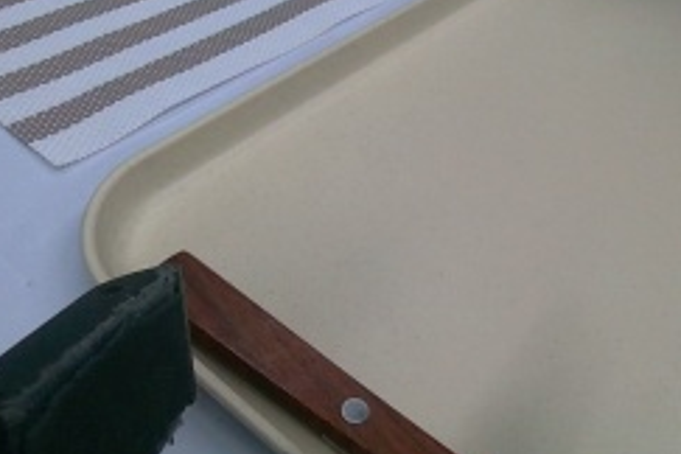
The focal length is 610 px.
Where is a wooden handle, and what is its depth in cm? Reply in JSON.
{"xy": [239, 334], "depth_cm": 14.3}
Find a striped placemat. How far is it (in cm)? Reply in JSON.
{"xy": [88, 18], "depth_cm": 22.3}
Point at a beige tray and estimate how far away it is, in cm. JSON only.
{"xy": [517, 200], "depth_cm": 20.2}
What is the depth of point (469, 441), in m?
0.148
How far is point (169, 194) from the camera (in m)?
0.176
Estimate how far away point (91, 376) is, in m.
0.065
